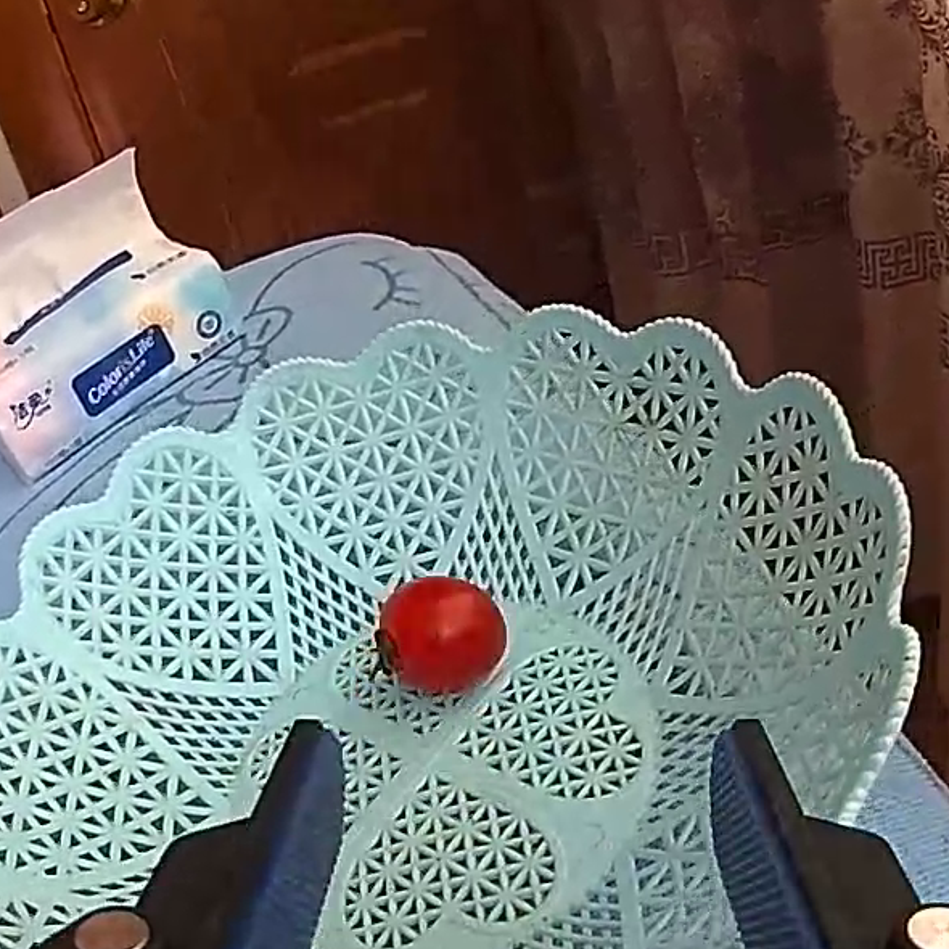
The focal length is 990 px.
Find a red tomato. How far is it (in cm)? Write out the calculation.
Pixel: (444, 632)
Edges: (378, 636), (505, 636)
Span in pixels = 505 - 378 = 127 px
True span ≈ 3.0 cm
Depth = focal length · true span / span in pixels = 990 · 3.0 / 127 = 23.4 cm
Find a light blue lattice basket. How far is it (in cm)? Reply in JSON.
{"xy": [686, 544], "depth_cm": 23.9}
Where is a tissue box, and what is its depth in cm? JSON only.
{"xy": [60, 312], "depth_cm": 40.6}
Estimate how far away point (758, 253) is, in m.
0.906
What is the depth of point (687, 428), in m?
0.243
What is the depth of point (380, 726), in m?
0.234
